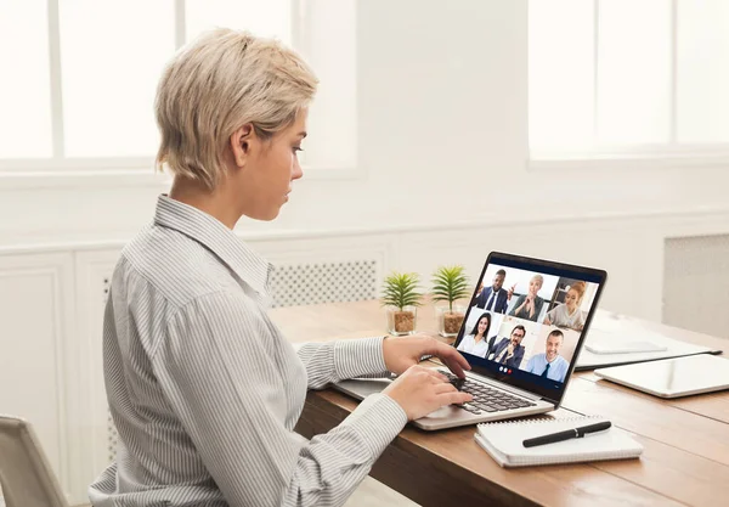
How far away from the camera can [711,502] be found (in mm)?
1289

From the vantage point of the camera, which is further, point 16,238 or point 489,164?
point 489,164

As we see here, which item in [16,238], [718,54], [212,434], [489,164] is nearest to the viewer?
[212,434]

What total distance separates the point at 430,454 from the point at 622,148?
356 cm

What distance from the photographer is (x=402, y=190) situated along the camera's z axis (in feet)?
13.1

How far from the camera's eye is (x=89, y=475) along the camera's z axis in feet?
11.3

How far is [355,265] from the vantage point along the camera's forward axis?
152 inches

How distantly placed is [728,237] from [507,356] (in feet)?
11.2

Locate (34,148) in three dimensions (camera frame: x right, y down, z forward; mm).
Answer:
(-1126, -357, 3504)

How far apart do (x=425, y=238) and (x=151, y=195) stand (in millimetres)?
1100

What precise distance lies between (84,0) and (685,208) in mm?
2772

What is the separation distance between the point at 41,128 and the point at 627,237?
2506mm

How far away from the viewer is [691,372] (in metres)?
1.93

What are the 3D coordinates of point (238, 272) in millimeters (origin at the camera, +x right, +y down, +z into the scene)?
(-182, 28, 1486)

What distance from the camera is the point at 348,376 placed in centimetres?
190

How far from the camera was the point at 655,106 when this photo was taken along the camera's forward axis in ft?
16.0

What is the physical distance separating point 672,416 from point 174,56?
3.22 feet

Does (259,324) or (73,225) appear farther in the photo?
(73,225)

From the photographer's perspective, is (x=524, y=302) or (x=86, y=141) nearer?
(x=524, y=302)

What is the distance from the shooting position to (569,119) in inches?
185

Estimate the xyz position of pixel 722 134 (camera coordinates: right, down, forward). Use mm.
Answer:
(1769, -589, 5078)

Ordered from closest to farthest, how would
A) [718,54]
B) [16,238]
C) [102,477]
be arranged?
[102,477] < [16,238] < [718,54]

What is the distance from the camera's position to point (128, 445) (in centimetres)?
152
